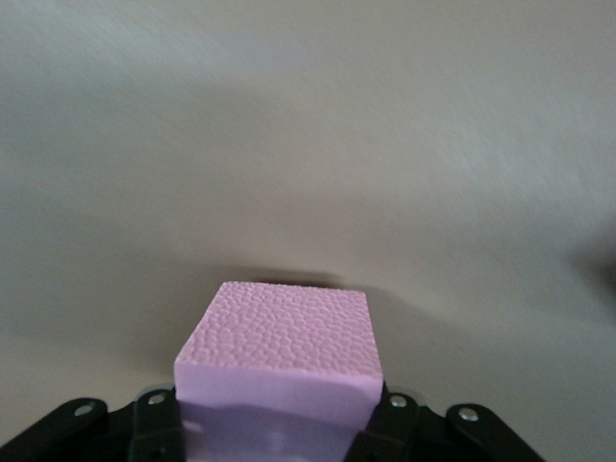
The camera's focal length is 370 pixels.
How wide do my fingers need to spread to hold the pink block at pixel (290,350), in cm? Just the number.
6.0
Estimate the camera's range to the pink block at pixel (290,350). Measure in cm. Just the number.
11.4
